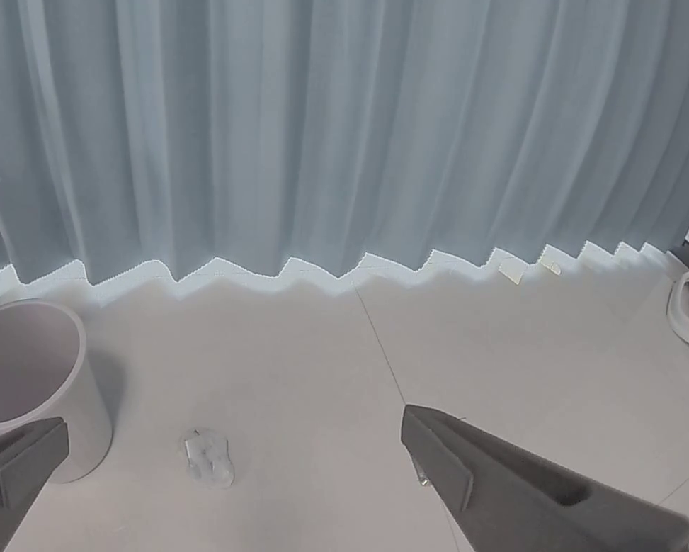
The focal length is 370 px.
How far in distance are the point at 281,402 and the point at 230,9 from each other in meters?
0.731

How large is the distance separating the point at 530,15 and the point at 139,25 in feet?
2.559

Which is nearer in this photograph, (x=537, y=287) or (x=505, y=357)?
(x=505, y=357)

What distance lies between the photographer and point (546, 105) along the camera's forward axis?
2.527 ft

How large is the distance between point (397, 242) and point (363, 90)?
40.9 cm

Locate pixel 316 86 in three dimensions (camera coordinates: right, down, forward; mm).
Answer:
(-41, -362, 655)

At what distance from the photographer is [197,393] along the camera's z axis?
63.5 cm

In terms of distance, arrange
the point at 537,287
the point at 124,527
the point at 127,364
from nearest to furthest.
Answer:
the point at 124,527 < the point at 127,364 < the point at 537,287

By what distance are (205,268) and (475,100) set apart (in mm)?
761

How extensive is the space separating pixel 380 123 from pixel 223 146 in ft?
1.086

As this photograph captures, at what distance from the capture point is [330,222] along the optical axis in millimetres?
848

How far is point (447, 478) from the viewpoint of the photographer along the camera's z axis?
86 millimetres

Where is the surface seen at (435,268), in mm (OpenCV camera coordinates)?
(255, -20, 1048)

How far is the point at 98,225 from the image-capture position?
0.676 m

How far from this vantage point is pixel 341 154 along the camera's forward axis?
29.47 inches

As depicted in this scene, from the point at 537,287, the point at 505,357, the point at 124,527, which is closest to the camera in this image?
the point at 124,527

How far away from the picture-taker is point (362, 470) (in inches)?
23.17

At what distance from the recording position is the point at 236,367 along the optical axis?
2.293 ft

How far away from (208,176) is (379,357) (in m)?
0.536

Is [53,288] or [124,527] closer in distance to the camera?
[124,527]

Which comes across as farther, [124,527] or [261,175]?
[261,175]

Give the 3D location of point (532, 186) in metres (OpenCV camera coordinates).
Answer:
(0.493, -0.216, 0.914)

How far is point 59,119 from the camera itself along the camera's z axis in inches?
19.26
